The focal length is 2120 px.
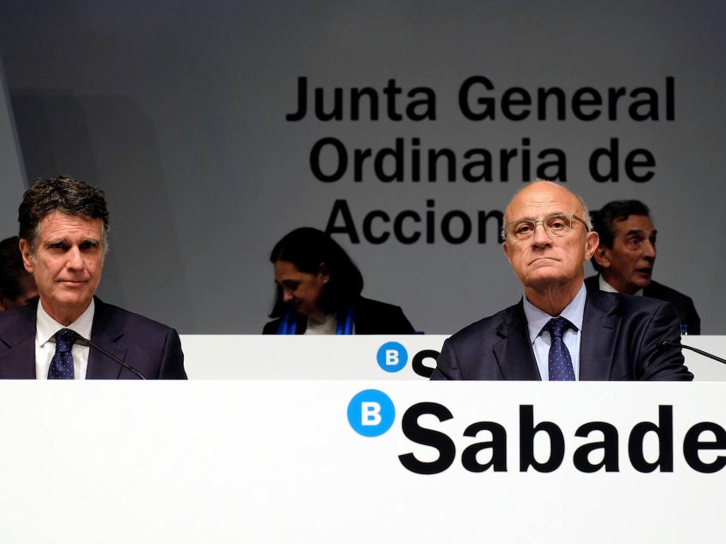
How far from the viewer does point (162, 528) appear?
3.07 meters

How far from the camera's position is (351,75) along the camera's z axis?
1095cm

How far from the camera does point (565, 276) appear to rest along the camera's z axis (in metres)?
4.57

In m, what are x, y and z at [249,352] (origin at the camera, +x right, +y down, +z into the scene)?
(-0.35, 0.25, 6.59)

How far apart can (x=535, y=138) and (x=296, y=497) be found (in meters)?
7.91

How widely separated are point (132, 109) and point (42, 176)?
60cm

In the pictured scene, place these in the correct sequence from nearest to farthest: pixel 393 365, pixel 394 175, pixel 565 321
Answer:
1. pixel 565 321
2. pixel 393 365
3. pixel 394 175

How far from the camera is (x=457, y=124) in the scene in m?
10.9

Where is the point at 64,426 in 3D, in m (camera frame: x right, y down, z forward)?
(-0.43, 0.23, 3.09)

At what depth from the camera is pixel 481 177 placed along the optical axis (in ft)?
35.7

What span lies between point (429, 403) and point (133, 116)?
8.22 meters

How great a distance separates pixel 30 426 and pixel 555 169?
789cm

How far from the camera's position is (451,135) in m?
10.9

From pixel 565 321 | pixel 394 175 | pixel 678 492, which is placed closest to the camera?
pixel 678 492

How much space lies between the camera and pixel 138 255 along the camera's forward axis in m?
11.1

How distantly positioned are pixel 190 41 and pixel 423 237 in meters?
1.61

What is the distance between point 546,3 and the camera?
1104cm

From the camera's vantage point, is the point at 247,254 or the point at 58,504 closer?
the point at 58,504

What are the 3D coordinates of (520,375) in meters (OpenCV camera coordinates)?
(0.33, 0.22, 4.48)

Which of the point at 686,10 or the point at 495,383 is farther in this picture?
the point at 686,10

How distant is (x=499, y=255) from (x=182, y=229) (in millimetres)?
1666

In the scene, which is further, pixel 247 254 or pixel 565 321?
pixel 247 254

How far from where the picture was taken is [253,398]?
3.10 m
